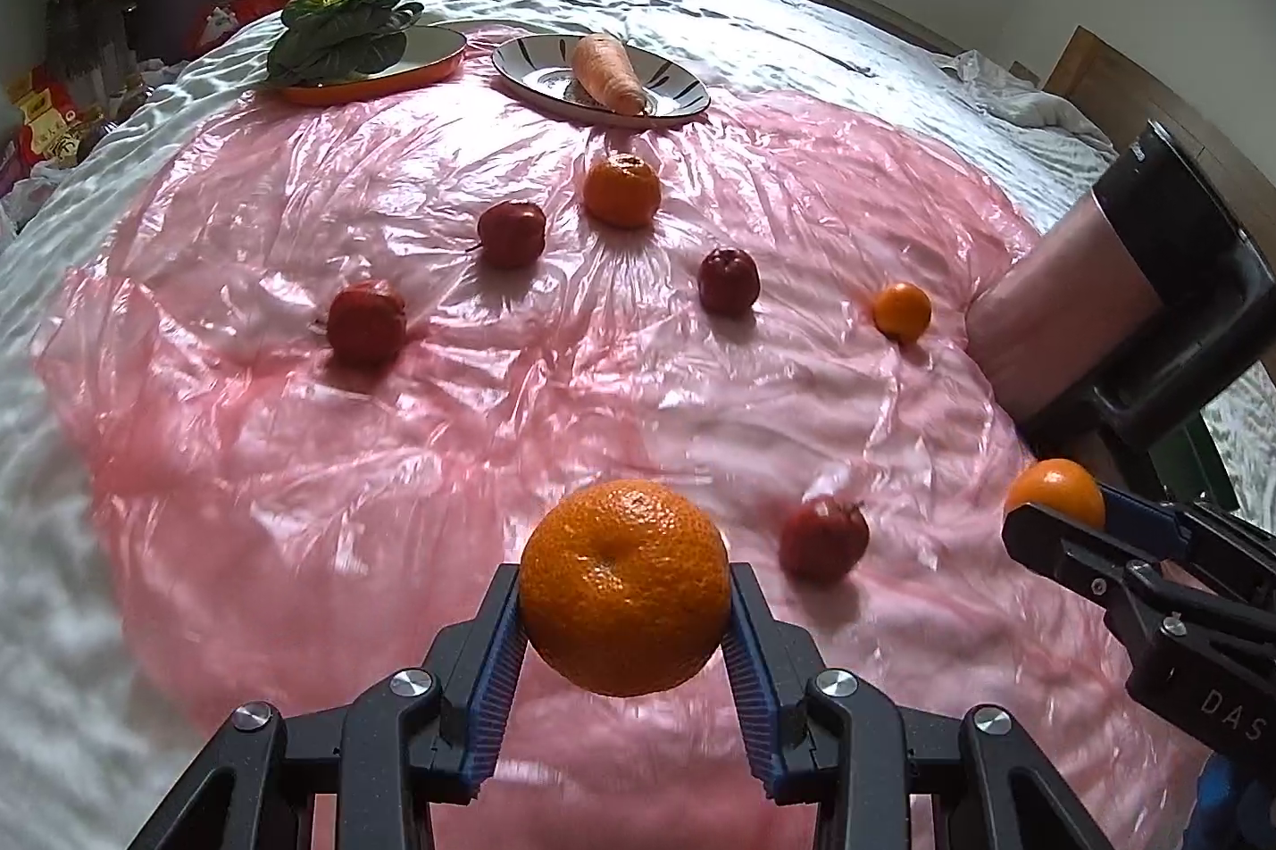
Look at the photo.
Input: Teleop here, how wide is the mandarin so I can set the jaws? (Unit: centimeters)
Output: It's about 4.0 centimetres across.
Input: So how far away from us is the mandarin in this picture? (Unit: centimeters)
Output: Around 9.4 centimetres.
